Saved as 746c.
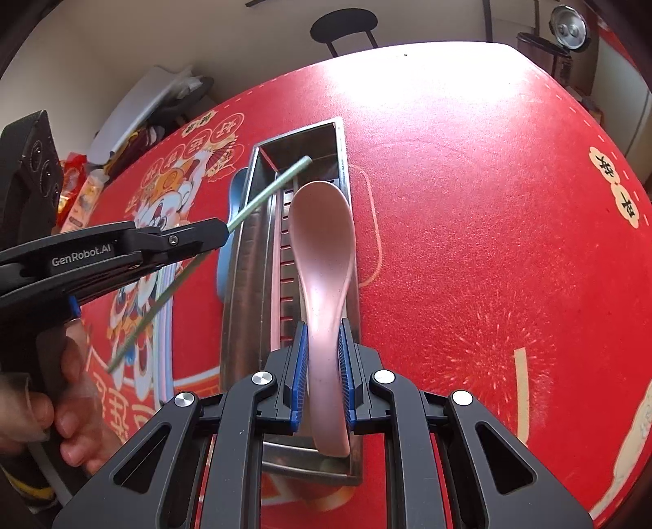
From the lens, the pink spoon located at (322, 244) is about 129 millimeters away.
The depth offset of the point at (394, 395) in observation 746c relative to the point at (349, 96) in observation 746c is -218 millimeters.
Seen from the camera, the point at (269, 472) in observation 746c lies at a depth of 116 millimeters.
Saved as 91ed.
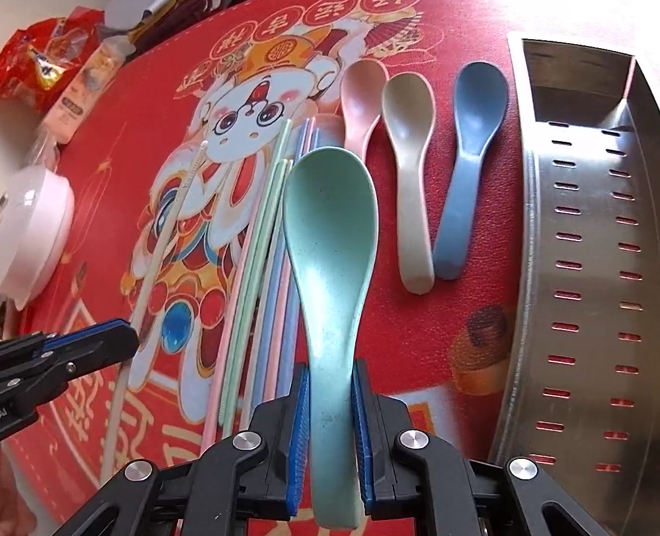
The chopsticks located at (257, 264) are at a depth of 219 millimeters.
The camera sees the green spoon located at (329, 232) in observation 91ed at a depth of 129 millimeters.
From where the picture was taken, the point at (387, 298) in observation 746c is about 175 millimeters away.
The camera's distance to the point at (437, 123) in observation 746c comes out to 220 millimeters.
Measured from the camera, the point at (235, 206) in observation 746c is 250 millimeters away.
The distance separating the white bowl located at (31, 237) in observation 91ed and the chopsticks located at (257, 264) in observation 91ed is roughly 359 millimeters.
